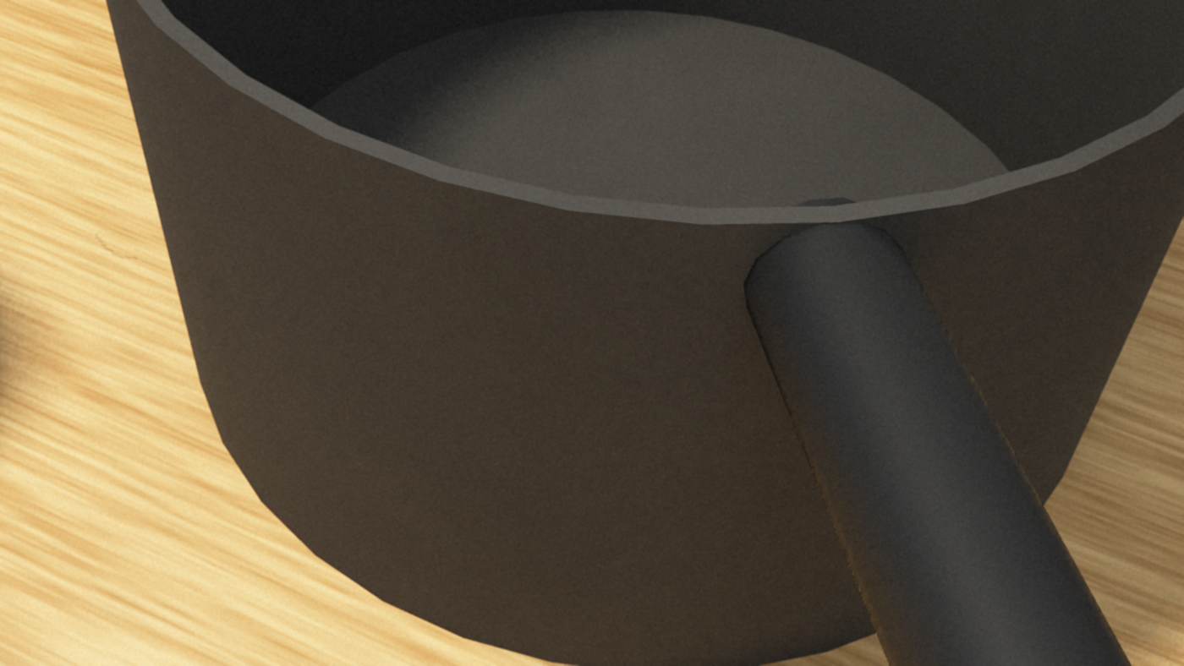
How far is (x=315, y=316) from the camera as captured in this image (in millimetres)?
253

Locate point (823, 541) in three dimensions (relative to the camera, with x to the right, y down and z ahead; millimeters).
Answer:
(38, 34, 273)

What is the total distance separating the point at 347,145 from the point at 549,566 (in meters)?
0.089

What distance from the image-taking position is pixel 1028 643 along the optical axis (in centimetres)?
15.6

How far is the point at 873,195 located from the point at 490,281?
0.572ft

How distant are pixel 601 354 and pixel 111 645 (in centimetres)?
12.1

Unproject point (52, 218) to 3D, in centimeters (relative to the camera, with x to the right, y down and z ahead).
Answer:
(-12.0, -2.6, 37.1)

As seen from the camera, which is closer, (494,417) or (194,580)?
(494,417)

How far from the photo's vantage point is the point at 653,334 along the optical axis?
229 mm

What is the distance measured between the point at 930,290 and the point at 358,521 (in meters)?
0.114

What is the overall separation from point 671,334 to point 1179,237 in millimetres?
199

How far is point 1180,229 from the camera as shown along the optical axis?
38.4 cm

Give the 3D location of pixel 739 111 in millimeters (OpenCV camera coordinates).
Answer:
(35, -53, 399)

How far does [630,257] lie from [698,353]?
21mm

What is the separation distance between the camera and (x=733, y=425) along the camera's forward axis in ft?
0.802

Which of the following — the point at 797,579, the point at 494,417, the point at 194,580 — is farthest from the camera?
the point at 194,580

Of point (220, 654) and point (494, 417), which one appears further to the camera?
point (220, 654)

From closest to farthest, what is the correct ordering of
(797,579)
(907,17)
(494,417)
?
(494,417) → (797,579) → (907,17)

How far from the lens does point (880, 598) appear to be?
0.173 m

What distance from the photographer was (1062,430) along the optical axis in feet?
0.965

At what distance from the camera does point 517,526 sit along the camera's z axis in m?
0.270

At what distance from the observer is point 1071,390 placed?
0.923 ft

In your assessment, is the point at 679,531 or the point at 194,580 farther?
the point at 194,580
